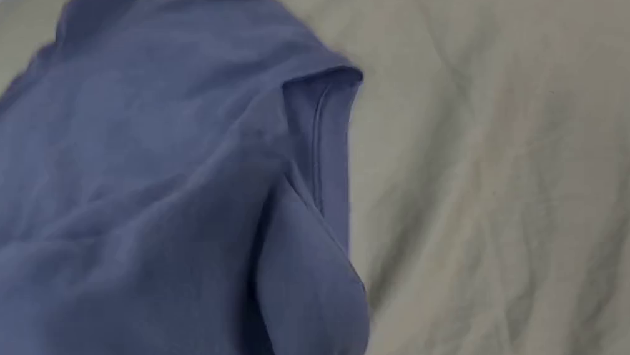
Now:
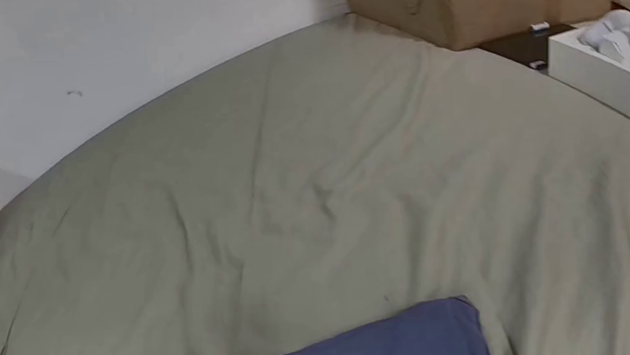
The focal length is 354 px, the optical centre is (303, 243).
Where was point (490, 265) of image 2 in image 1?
[535, 308]
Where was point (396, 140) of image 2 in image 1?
out of view
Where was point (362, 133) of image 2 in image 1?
out of view
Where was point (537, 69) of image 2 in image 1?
out of view
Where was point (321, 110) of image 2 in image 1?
out of view
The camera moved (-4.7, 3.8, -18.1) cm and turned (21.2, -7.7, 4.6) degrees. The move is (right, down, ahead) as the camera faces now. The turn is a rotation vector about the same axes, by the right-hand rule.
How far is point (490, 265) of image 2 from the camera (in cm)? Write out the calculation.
Same point in image 1: (535, 308)
Lens distortion: too large to triangulate
Estimated depth ≈ 27.2 cm
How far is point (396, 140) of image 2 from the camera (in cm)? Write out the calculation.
Same point in image 1: out of view, so can't triangulate
Estimated depth ≈ 42.8 cm
